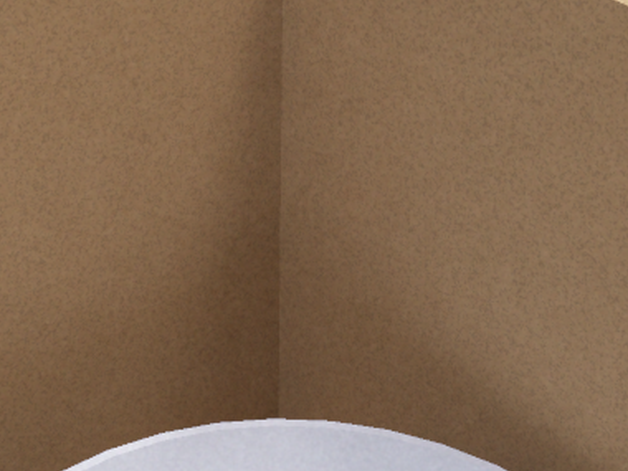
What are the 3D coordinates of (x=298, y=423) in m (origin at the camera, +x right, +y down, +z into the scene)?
(-0.004, 0.054, 0.358)

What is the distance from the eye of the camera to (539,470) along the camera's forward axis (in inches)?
14.34

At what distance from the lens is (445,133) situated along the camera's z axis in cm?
33.6

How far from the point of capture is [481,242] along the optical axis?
0.343m

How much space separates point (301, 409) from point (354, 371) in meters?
0.045

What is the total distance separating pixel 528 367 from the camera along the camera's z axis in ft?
1.147

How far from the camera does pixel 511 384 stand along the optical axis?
358mm

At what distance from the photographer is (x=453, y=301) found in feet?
1.190

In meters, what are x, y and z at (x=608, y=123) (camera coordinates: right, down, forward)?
(0.068, -0.026, 0.292)

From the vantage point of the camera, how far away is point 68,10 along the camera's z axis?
0.315 meters

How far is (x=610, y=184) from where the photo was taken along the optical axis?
30.0 centimetres

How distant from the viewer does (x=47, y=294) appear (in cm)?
35.7

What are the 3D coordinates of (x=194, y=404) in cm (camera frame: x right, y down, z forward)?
(-4.1, 5.8, 43.1)
